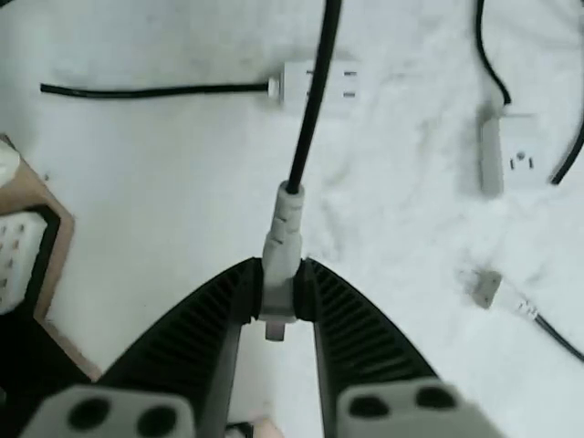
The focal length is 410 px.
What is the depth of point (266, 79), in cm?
25.5
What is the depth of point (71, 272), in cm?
24.6
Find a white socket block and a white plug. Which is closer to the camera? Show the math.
White socket block: pixel (21, 228), depth: about 22.4 cm
White plug: pixel (290, 88), depth: about 25.4 cm
Compare the depths: 22.4 < 25.4
Closer: white socket block
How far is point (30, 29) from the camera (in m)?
0.246
